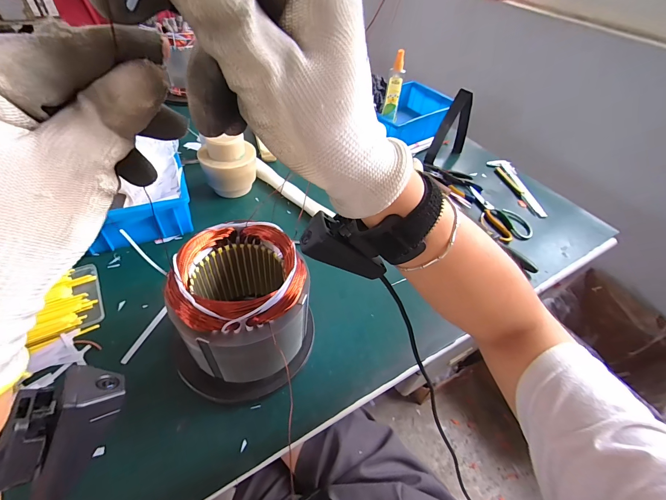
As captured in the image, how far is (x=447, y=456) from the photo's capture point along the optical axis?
1.034 m

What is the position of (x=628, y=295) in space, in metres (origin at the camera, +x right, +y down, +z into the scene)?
(0.975, 0.149, 1.024)

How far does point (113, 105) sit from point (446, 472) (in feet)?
4.201

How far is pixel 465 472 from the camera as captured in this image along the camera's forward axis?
1053 millimetres

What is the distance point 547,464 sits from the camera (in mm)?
222

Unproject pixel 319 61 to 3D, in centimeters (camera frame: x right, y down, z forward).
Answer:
(-0.5, -6.9, 11.4)

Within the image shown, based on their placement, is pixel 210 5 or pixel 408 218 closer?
pixel 210 5

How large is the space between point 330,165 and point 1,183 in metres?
0.115

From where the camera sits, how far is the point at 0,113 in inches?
4.02

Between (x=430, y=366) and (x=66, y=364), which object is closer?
(x=66, y=364)

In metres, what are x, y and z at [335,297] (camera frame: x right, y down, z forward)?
(0.004, 0.079, 0.513)

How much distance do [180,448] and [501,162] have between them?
963 millimetres

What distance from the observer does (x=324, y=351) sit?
18.15 inches

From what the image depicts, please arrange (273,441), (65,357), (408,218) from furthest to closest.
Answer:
1. (65,357)
2. (273,441)
3. (408,218)

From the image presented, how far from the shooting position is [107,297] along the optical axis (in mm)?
484

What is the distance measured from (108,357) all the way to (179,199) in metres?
0.264

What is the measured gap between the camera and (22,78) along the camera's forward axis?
0.341 feet

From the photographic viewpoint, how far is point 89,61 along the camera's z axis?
0.387ft

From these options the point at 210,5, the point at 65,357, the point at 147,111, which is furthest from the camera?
the point at 65,357

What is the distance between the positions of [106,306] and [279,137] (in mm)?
492

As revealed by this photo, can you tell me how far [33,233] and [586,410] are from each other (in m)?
0.317

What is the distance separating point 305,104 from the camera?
0.392 feet

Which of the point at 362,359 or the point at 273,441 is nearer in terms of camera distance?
the point at 273,441
